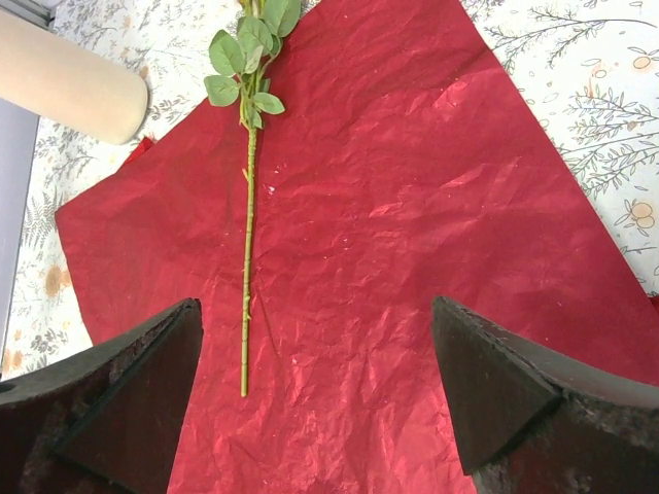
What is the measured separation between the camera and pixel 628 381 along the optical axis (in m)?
0.080

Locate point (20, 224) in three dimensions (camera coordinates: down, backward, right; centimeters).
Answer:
(-4.0, -78.7, -56.2)

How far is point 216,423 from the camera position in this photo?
0.425 m

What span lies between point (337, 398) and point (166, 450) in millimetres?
263

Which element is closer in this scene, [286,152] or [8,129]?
[286,152]

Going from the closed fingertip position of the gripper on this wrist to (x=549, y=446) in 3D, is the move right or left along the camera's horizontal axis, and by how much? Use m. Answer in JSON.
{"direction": "right", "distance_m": 0.041}

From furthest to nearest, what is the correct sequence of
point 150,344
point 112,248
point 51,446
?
point 112,248 > point 150,344 > point 51,446

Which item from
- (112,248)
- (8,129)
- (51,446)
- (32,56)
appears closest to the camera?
(51,446)

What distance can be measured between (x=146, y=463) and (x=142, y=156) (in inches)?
19.94

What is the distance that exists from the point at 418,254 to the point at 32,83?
0.437 metres

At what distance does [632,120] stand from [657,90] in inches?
0.88

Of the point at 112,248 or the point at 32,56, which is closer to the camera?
the point at 32,56

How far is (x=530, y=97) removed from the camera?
32.2 cm

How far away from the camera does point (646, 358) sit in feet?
0.857

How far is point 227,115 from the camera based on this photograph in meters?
0.483

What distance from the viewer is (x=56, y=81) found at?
0.472m

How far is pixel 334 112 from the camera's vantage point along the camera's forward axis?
409 mm

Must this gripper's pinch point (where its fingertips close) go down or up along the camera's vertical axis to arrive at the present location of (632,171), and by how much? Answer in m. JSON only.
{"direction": "up", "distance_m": 0.067}

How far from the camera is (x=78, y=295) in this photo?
54.8 centimetres

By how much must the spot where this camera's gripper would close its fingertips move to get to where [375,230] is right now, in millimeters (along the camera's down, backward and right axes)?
(-34, -218, 42)

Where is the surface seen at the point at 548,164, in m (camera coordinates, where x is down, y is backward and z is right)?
(-0.057, -0.307, 0.149)

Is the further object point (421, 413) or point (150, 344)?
point (421, 413)

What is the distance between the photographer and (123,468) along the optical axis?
0.088 m

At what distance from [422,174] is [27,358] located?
0.628 meters

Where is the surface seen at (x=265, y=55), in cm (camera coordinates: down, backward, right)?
(-18.6, -43.0, -6.3)

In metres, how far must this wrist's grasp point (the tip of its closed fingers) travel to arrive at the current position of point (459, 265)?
0.205

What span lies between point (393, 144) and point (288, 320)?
17.7 cm
